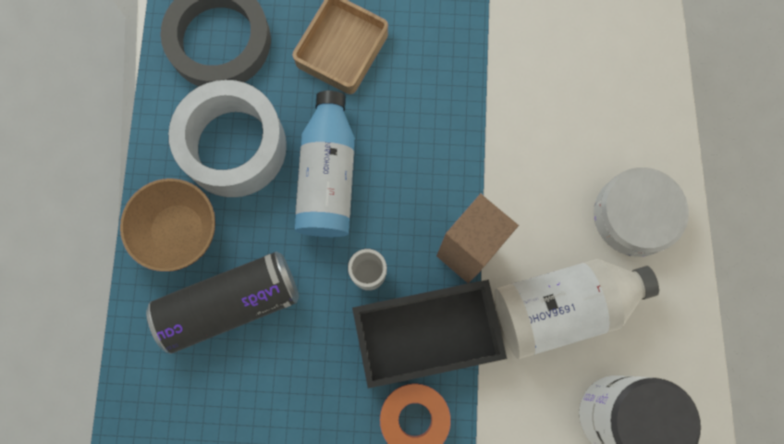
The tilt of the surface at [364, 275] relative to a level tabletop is 0 deg.
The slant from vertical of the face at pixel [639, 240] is 90 deg.
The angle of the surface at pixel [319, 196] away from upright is 86 deg.
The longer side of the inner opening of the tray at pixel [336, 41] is 7.6 cm.
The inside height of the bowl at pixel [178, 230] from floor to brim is 3.2 cm.
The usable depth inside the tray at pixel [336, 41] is 1.8 cm.
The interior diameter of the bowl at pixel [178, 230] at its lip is 8.5 cm.
